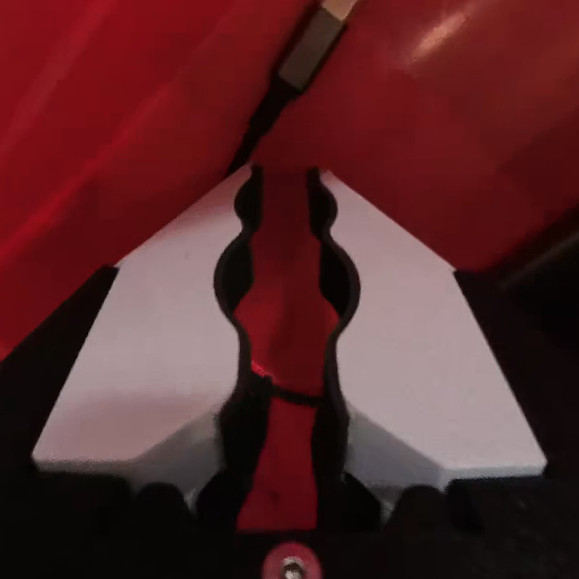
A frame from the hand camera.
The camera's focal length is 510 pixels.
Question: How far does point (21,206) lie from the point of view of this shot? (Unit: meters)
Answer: 0.112m or so.

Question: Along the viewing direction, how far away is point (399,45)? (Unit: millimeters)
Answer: Approximately 129mm.

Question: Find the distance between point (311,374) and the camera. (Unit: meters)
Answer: Its depth is about 0.211m.

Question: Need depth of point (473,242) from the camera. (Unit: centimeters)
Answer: Its depth is about 16.6cm.

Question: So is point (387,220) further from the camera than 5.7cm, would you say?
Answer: Yes

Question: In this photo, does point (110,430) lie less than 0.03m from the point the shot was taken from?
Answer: No

